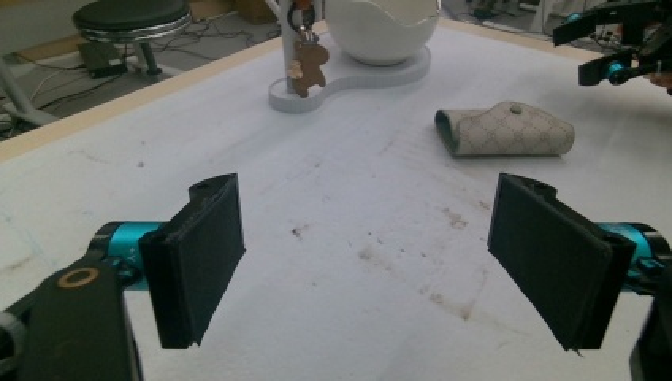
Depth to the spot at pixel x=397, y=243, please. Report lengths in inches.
About 9in.
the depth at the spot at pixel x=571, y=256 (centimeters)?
About 8cm.
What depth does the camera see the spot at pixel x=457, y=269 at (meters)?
About 0.22m.
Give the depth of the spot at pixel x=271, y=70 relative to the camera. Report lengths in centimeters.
About 44cm.
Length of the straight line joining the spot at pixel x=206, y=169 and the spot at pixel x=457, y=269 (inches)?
About 8in.
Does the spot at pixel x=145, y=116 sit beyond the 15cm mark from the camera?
Yep.
